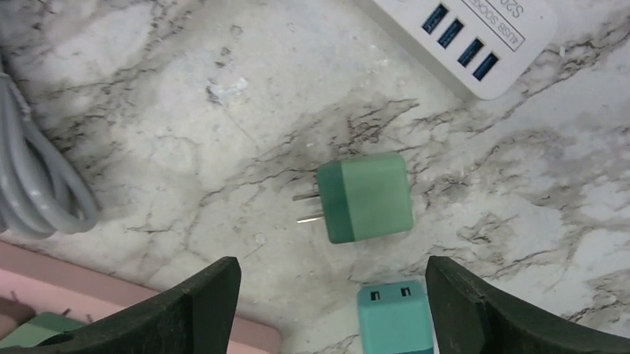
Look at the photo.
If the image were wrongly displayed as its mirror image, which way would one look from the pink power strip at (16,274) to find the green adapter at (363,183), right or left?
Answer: Left.
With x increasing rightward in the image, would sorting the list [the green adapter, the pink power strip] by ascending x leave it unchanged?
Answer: No.
